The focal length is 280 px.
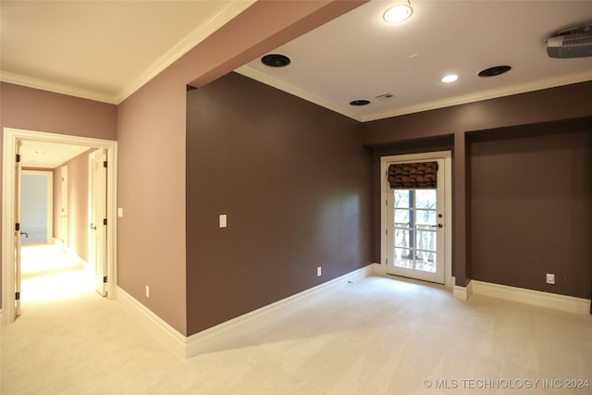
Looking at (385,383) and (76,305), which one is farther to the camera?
(76,305)

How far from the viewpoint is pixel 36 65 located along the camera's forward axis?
9.14 ft

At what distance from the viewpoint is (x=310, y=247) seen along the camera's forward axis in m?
3.70

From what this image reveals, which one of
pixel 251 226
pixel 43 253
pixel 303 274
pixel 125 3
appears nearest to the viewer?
pixel 125 3

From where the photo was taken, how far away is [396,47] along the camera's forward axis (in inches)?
100

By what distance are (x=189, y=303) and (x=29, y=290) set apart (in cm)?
351

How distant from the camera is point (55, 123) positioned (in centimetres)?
327

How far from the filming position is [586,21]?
7.03 feet

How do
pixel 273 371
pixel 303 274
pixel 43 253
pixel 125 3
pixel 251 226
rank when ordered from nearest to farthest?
1. pixel 125 3
2. pixel 273 371
3. pixel 251 226
4. pixel 303 274
5. pixel 43 253

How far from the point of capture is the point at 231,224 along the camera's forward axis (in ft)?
9.24

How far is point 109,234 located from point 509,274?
5.52m

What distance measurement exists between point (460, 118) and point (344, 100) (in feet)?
5.31

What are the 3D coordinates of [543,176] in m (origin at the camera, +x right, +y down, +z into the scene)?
(3.23, -0.28, 3.64)

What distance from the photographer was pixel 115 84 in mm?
3297

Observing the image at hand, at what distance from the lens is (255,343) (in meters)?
2.69

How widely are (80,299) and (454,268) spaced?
5.39 metres

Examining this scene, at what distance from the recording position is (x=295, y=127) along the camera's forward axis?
3523 millimetres

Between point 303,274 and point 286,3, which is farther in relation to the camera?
point 303,274

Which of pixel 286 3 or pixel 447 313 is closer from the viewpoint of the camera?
pixel 286 3

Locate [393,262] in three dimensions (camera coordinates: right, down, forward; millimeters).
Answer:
(1728, 1147, 4938)

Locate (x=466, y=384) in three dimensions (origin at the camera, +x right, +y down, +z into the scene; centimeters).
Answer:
(129, 141, 211)

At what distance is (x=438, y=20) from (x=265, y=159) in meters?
1.98

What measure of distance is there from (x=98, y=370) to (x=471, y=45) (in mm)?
4229
